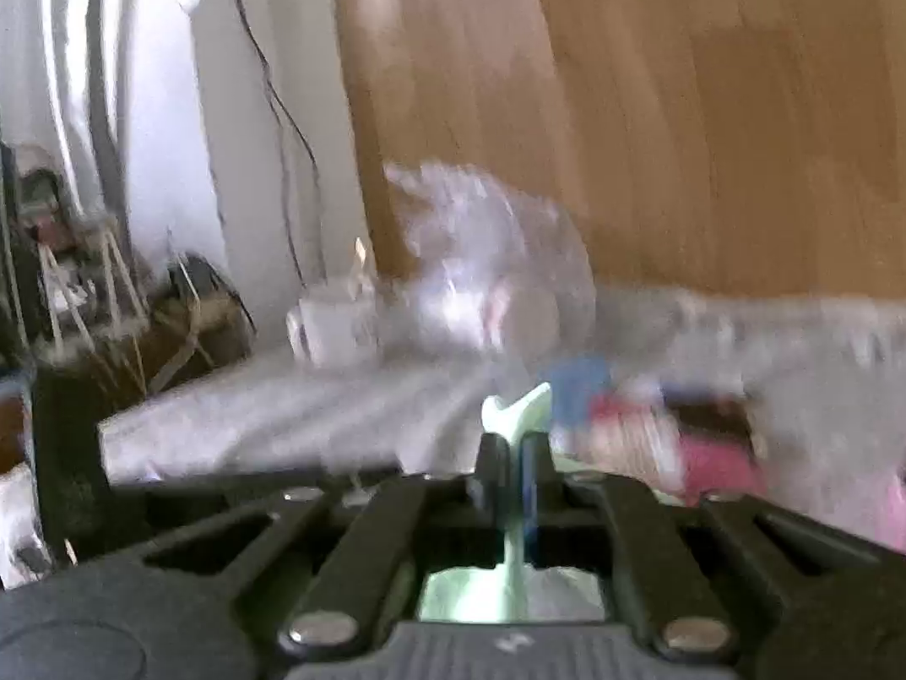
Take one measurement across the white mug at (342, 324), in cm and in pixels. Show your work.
Actual span ~ 9.7 cm
Edge pixels: (287, 328), (377, 322)
Span in the image = sqrt((377 - 287)**2 + (328 - 322)**2) = 90 px
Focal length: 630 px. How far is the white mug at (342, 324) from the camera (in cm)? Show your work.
Distance from the camera = focal length * actual span / span in the image = 630 * 9.7 / 90 = 67.9 cm
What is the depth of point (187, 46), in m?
0.77
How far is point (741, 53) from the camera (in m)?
0.49
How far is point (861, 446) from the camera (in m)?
0.36
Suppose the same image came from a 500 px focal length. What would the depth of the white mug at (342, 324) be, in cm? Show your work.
Distance from the camera = focal length * actual span / span in the image = 500 * 9.7 / 90 = 53.9 cm
